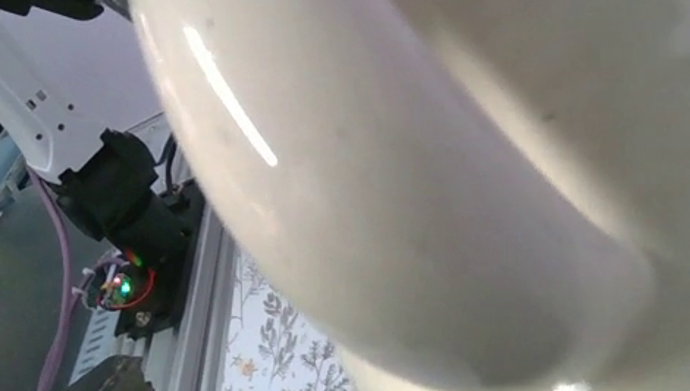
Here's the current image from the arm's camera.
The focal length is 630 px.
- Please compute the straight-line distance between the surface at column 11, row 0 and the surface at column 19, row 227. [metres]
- about 0.819 m
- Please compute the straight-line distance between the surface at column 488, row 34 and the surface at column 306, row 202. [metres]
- about 0.041 m
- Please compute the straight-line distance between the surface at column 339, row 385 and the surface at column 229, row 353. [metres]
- about 0.112 m
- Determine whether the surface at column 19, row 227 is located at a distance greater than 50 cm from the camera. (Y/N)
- Y
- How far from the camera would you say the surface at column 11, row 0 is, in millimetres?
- about 130 mm
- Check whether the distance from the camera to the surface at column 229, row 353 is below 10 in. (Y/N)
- N
